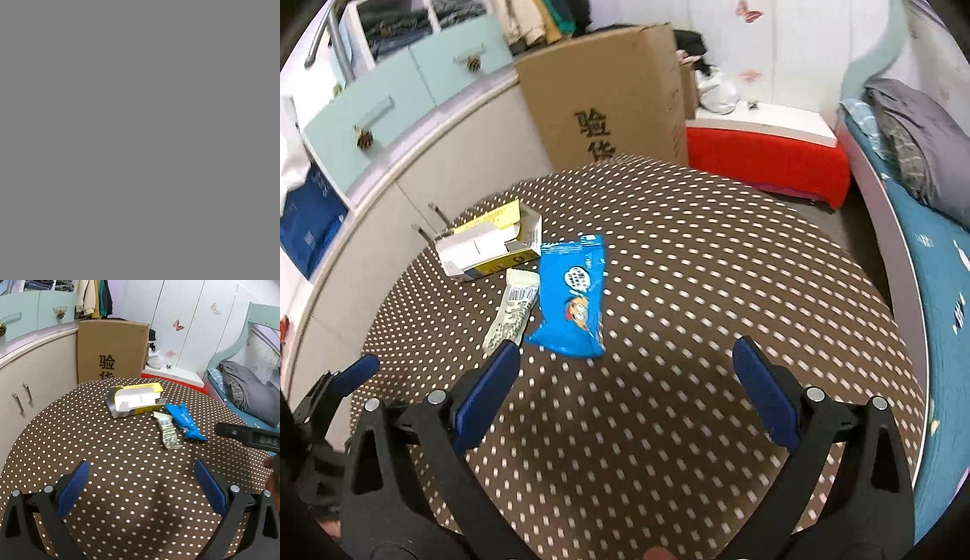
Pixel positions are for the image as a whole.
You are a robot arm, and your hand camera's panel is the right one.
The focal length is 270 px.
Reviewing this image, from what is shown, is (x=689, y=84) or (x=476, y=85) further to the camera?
(x=689, y=84)

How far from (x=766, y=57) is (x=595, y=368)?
142.0cm

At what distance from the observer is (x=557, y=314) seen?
170mm

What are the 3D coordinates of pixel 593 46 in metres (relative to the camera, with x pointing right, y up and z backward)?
(-0.089, 0.575, -0.513)

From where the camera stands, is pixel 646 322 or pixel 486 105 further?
pixel 486 105

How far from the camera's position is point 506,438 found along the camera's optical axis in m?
0.135

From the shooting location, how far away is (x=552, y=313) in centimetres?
17.1

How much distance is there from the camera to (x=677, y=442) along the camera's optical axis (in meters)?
0.120

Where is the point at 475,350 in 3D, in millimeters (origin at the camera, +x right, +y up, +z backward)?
(-120, -68, -178)

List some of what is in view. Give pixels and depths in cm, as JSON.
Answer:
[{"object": "brown dotted round table", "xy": [710, 280], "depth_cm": 17.6}, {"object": "blue snack wrapper", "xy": [573, 297], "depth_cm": 18.0}, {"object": "tall cardboard box", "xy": [607, 90], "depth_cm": 63.1}, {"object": "small pale wrapper", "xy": [512, 308], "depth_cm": 18.3}]

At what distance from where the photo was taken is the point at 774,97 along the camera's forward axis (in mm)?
987

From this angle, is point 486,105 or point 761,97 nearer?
point 486,105

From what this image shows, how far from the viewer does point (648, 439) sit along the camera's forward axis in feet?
0.408

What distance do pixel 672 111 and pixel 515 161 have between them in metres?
0.532

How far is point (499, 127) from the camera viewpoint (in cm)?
67.4

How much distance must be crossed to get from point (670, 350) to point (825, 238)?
0.157 m

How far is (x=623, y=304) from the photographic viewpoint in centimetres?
18.0

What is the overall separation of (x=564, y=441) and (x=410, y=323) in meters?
0.213
